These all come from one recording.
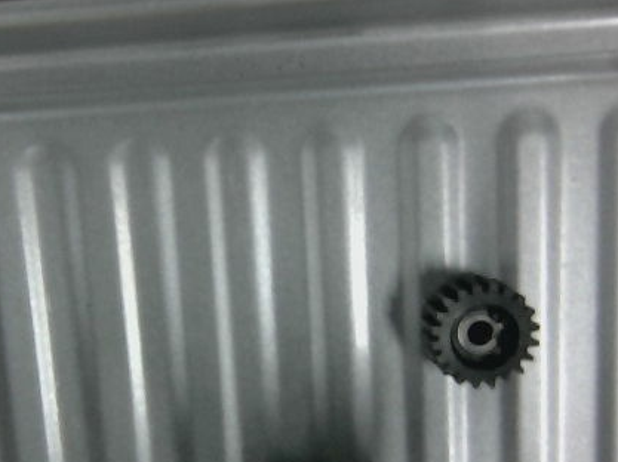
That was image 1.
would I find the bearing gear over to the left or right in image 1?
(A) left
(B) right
B
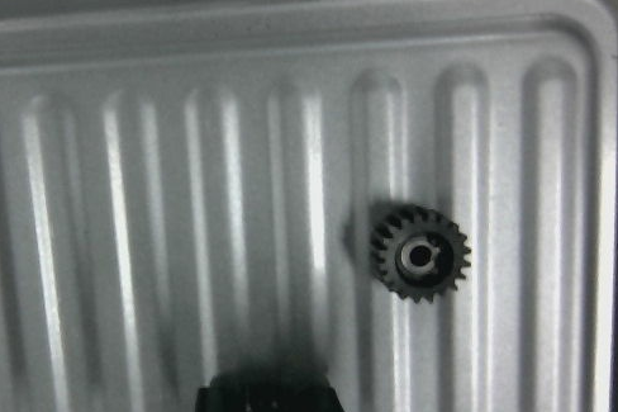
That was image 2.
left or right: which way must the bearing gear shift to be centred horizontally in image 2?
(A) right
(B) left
B
